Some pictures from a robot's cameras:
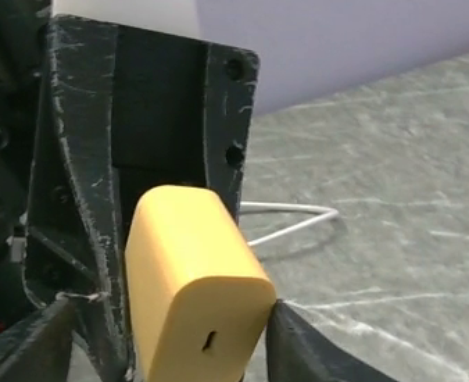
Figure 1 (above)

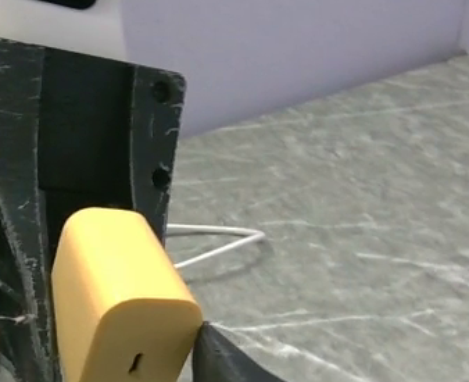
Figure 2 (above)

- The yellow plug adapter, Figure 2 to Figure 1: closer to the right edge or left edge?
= right edge
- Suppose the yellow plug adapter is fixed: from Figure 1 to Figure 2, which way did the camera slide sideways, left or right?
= right
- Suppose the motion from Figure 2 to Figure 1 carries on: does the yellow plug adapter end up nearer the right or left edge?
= right
